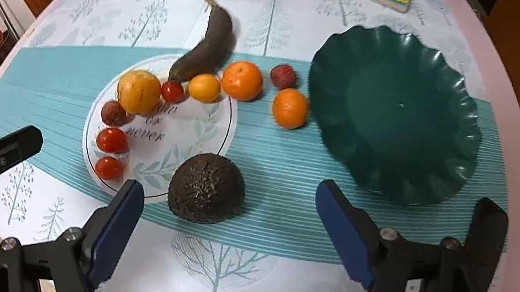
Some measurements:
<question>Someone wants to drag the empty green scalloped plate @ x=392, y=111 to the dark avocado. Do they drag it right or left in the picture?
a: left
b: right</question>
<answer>a</answer>
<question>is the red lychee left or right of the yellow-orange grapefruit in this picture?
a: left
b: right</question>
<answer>b</answer>
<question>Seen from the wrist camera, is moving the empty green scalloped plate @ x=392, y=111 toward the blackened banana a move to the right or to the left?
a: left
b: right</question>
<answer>a</answer>
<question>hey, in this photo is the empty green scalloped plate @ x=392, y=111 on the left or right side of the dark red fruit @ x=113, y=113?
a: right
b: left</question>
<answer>a</answer>
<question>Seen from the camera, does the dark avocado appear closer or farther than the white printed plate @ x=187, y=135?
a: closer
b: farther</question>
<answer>a</answer>
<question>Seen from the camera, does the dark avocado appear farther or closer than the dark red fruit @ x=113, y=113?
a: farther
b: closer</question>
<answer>b</answer>
